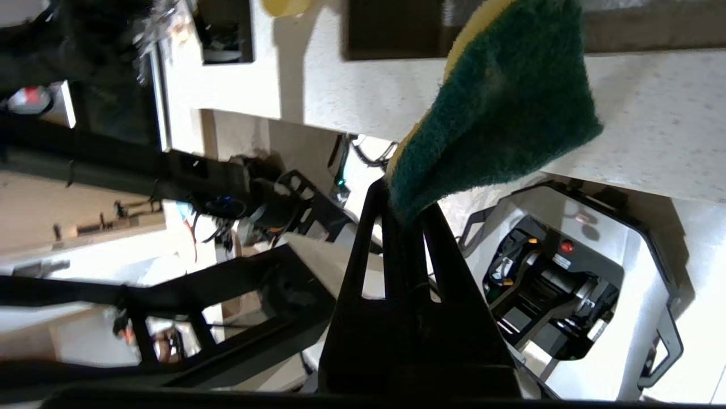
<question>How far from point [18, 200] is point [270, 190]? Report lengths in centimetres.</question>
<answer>roughly 310.4 centimetres</answer>
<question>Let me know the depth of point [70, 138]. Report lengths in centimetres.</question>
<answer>Looks like 45.9 centimetres.</answer>
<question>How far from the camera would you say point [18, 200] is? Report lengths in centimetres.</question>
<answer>The depth is 266.5 centimetres.</answer>
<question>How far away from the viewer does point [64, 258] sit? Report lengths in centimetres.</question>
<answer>Looks like 283.4 centimetres.</answer>
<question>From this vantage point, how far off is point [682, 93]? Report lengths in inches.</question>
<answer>About 9.9 inches from the camera.</answer>
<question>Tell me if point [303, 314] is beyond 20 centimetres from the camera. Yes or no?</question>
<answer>Yes</answer>
